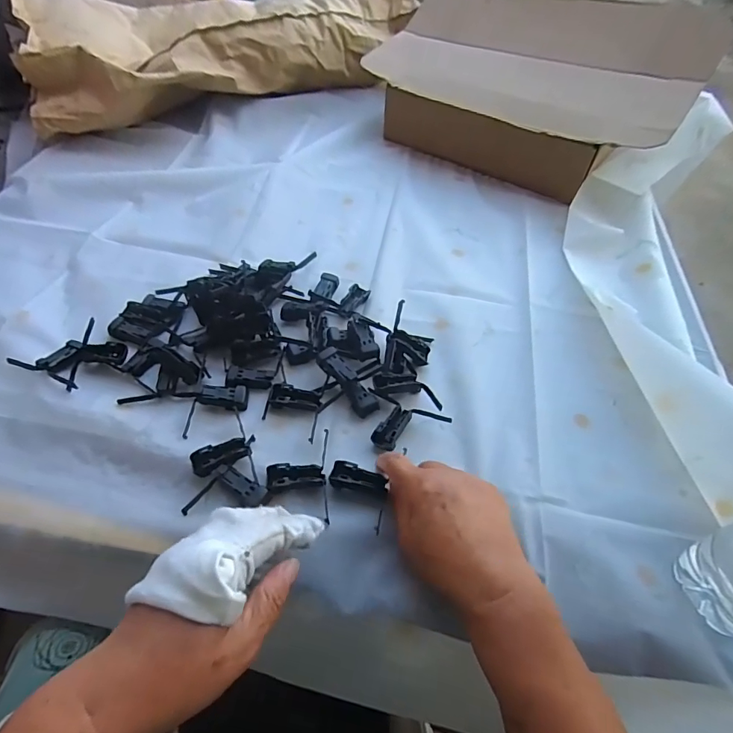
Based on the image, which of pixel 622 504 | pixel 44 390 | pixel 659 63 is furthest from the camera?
pixel 659 63

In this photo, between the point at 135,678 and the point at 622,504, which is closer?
the point at 135,678

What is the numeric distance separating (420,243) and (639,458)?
343mm

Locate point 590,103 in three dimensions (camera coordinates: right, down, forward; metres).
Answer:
(0.274, -0.323, 0.583)

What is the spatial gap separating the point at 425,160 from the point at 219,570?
67.3 centimetres

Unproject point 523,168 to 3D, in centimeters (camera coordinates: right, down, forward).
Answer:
(21.8, -27.5, 65.4)

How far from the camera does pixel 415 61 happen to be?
0.675 meters

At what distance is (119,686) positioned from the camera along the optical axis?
0.671 ft

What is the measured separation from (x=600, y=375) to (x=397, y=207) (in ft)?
1.115

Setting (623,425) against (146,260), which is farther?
(146,260)

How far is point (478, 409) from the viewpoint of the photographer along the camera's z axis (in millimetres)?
427

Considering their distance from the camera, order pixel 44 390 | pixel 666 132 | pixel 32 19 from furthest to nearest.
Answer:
1. pixel 32 19
2. pixel 666 132
3. pixel 44 390

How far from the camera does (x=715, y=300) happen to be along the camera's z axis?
1.354m

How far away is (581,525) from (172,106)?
846 millimetres

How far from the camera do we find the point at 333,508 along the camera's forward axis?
35.6 cm

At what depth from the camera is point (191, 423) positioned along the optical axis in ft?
1.318

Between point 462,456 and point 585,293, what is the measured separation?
0.852 feet

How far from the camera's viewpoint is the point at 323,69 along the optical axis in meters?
0.783

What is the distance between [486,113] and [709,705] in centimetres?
94.1

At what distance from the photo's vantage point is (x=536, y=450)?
392 mm

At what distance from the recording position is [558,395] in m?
0.431

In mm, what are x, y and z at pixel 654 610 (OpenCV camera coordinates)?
(201, 172, 318)

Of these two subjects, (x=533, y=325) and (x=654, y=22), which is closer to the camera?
(x=533, y=325)
